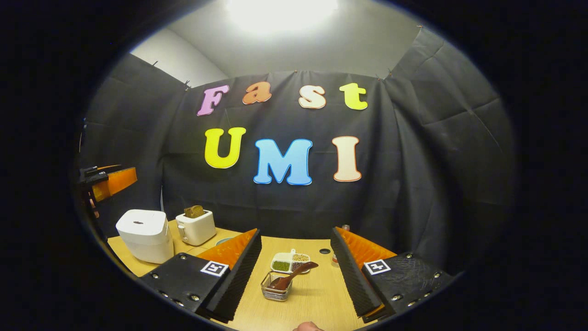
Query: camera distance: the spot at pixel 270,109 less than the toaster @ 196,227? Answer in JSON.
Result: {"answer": false}
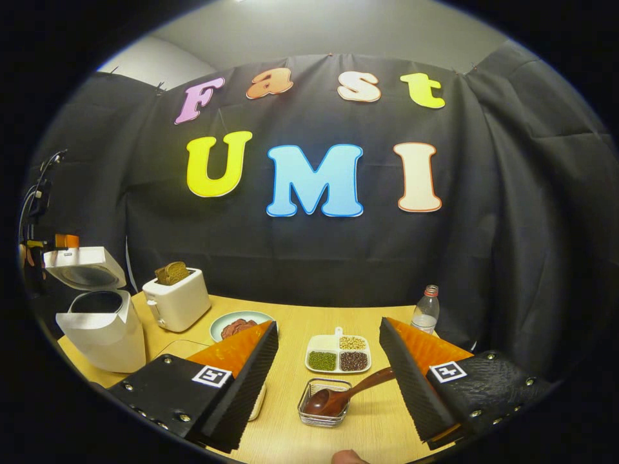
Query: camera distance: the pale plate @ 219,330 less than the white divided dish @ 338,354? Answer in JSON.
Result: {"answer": false}
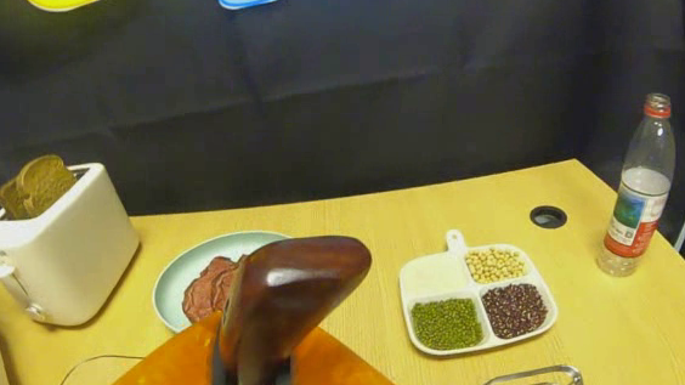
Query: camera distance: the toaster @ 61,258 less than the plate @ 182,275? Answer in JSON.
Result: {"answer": true}
